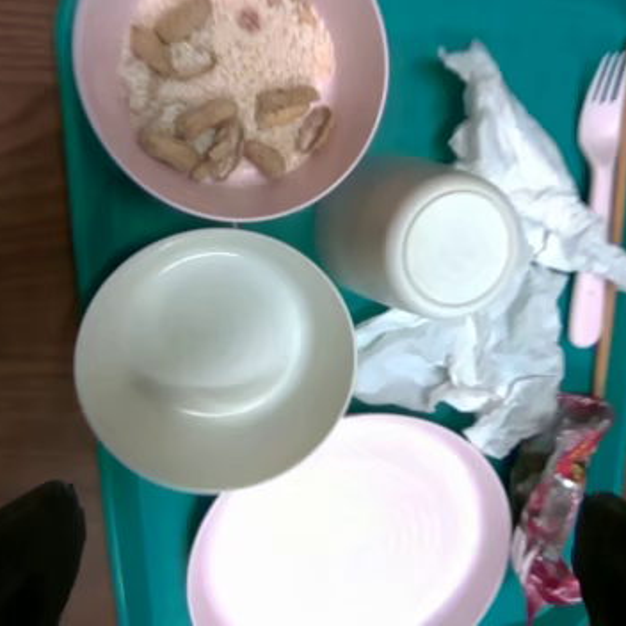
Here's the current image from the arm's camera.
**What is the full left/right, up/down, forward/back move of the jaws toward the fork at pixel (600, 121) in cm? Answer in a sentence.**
The three-part move needed to put the fingertips on the fork at pixel (600, 121) is 14.3 centimetres to the right, 2.6 centimetres up and 24.7 centimetres forward.

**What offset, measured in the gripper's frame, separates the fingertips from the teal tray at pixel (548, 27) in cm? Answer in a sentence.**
The TCP reaches the teal tray at pixel (548, 27) after a tool-frame translation of 11.0 centimetres to the right, 7.2 centimetres up and 25.3 centimetres forward.

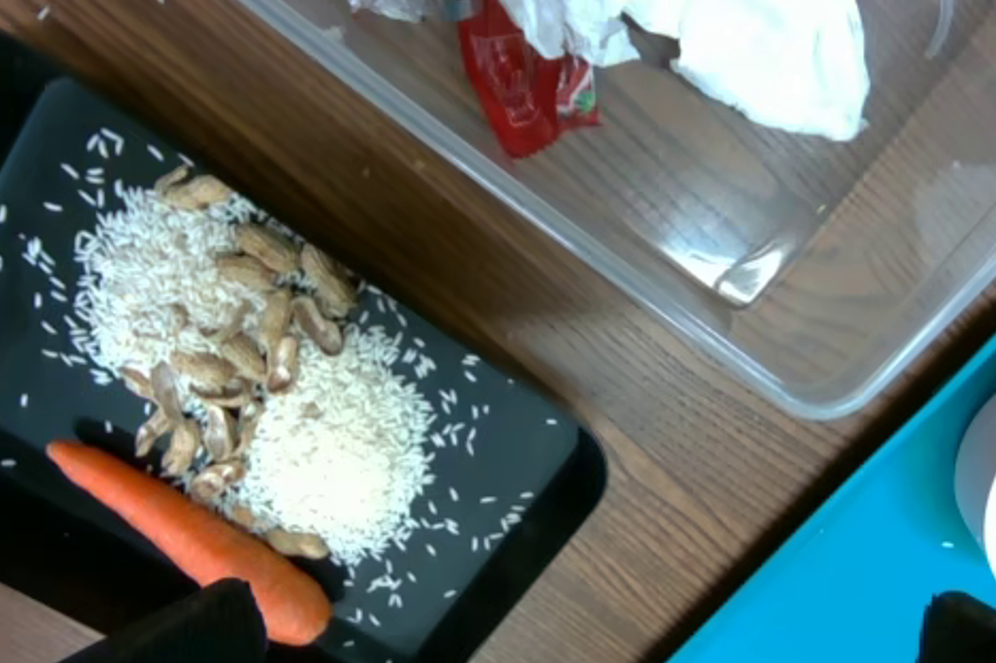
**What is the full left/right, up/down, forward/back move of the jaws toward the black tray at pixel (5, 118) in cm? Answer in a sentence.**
The three-part move needed to put the fingertips on the black tray at pixel (5, 118) is 21.7 centimetres to the left, 4.5 centimetres up and 19.7 centimetres forward.

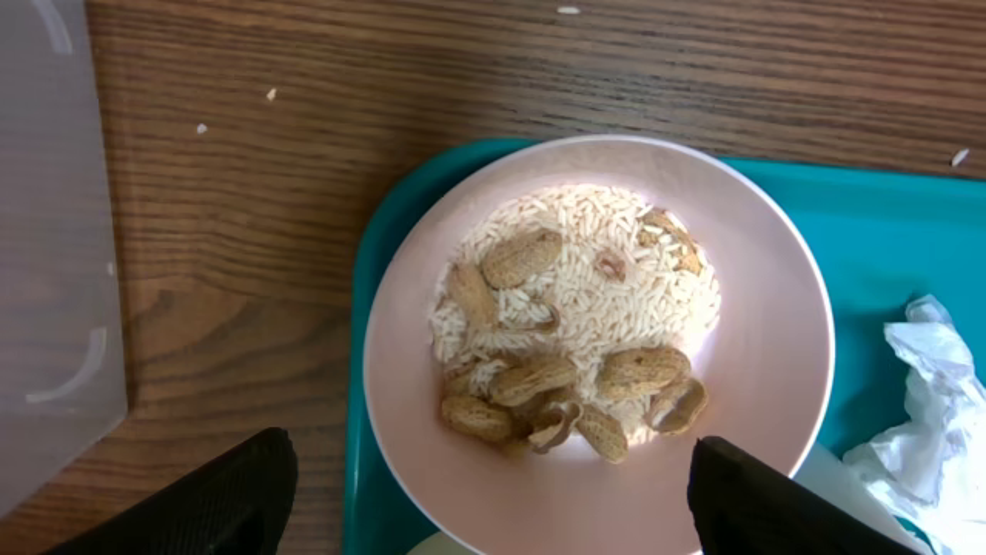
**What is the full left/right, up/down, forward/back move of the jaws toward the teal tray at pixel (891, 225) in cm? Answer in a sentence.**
The three-part move needed to put the fingertips on the teal tray at pixel (891, 225) is 13.2 centimetres to the right, 1.6 centimetres up and 8.5 centimetres forward.

